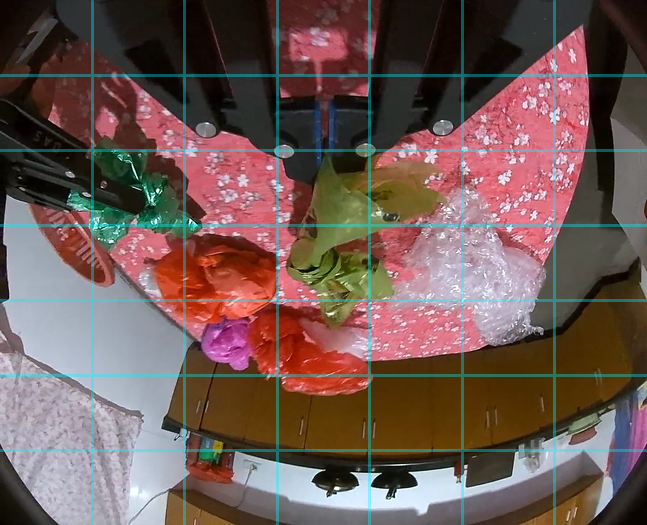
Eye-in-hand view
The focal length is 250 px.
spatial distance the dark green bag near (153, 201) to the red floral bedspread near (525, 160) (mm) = 267
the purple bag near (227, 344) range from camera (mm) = 296
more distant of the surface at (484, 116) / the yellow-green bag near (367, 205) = surface at (484, 116)
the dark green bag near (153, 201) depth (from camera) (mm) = 144
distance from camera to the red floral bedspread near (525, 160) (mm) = 122
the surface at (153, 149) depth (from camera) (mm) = 148
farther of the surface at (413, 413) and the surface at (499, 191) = surface at (413, 413)
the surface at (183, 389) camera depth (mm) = 1569
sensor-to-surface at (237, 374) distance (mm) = 1621
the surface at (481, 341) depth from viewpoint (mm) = 331
